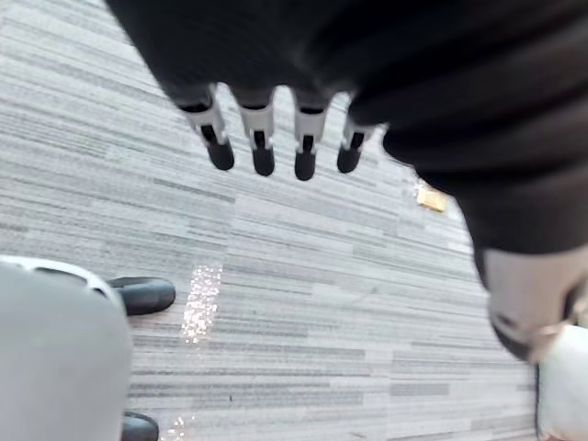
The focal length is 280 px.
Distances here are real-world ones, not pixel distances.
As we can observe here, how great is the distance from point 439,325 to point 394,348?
0.585ft

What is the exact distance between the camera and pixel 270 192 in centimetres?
66.2

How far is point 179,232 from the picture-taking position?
57.0cm

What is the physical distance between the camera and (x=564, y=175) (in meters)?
0.098

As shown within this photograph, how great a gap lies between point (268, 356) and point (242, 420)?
0.129 metres

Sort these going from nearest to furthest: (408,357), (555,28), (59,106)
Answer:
(555,28)
(59,106)
(408,357)

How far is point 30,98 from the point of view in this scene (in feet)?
1.655

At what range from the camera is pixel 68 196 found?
0.506 m

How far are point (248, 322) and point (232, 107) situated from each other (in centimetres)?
49.4

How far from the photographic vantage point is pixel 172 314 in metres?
0.545

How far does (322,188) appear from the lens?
0.720m

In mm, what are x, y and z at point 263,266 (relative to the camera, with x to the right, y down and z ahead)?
(-86, 86, 630)

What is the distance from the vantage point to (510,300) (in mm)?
153

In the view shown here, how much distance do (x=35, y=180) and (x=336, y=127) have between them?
667 mm

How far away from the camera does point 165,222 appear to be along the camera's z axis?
0.563 m

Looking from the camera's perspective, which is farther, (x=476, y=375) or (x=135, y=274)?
(x=476, y=375)

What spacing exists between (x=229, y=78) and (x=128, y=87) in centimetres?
64.5

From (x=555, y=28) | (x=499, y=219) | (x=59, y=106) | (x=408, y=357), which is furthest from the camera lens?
(x=408, y=357)

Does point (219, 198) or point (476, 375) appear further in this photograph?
point (476, 375)

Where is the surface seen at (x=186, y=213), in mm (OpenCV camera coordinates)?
(-239, -33, 581)

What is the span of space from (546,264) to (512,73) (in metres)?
0.090

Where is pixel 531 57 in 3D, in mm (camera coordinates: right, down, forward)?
(68, -50, 80)

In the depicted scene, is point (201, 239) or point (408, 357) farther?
point (408, 357)
